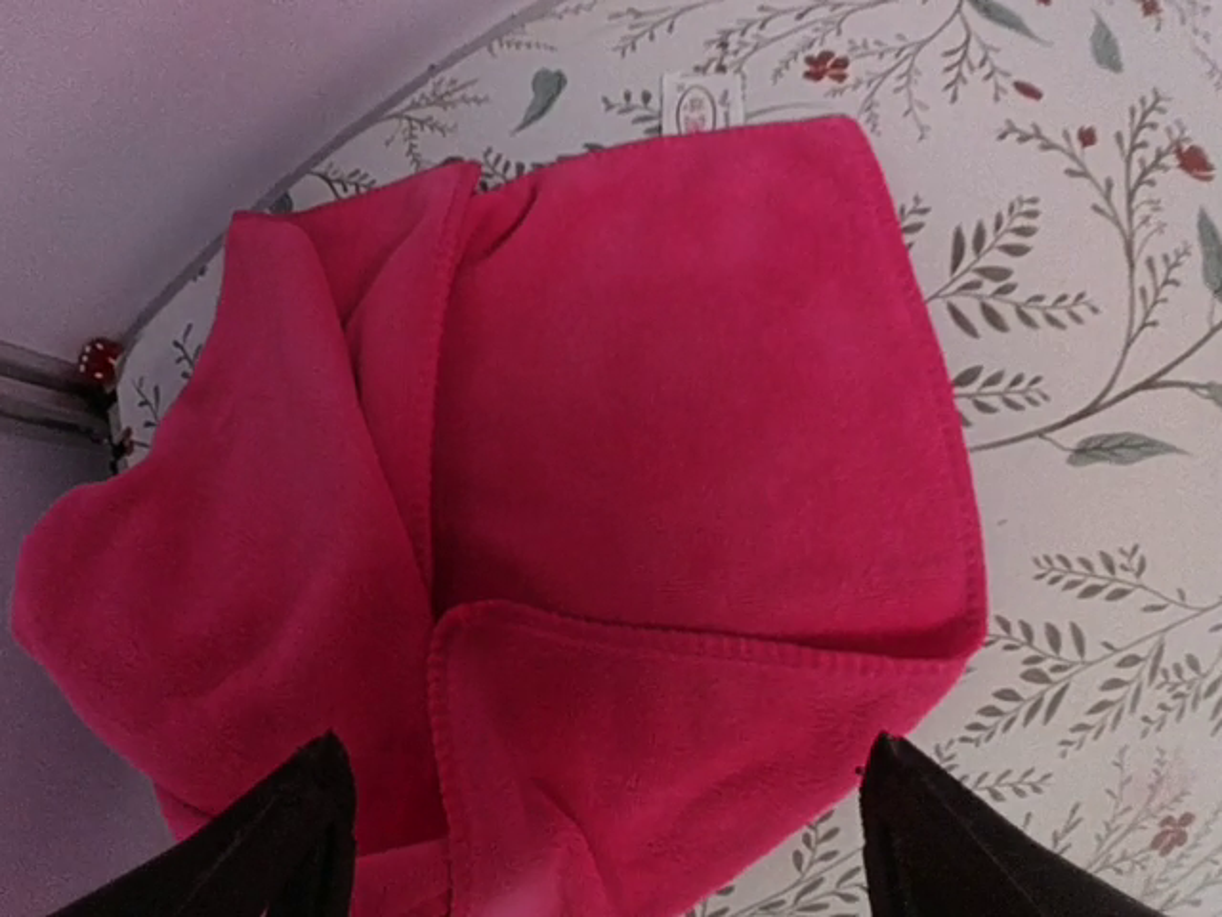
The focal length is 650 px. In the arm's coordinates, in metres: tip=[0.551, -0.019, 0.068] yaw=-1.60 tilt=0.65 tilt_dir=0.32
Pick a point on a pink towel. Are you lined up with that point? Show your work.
Pink towel: pixel (554, 488)
Going straight down, the gripper lands at: (667, 703)
Offset right in the picture ≈ -0.029 m
Offset up in the picture ≈ 0.053 m
Picture right, in the arm's axes = (cos(yaw), sin(yaw)) = (cos(-1.60), sin(-1.60)) = (-0.029, -1.000)
Picture up, in the arm's axes = (-sin(yaw), cos(yaw)) = (1.000, -0.029)
Move = offset right · picture right + offset up · picture up = -0.029 · (-0.029, -1.000) + 0.053 · (1.000, -0.029) = (0.054, 0.027) m
Target = tip + move = (0.551, -0.019) + (0.054, 0.027) = (0.605, 0.008) m
Distance to move = √(0.054² + 0.027²) = 0.060 m
Lined up (within 0.02 m)? 0.060 ≥ 0.02, so no
